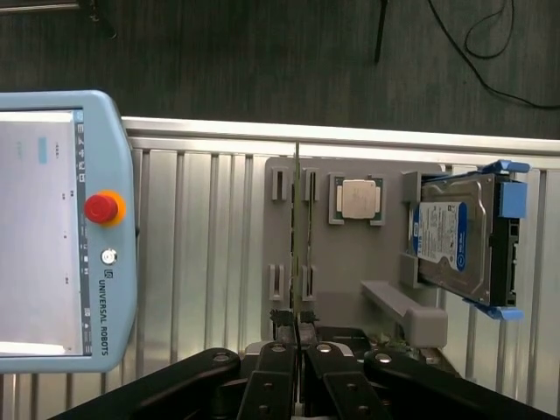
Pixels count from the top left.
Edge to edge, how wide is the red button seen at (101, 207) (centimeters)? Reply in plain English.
The breadth of the red button seen at (101, 207) is about 3.0 cm.

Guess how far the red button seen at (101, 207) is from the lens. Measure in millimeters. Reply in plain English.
From the viewpoint of this photo, the red button seen at (101, 207) is 333 mm away.

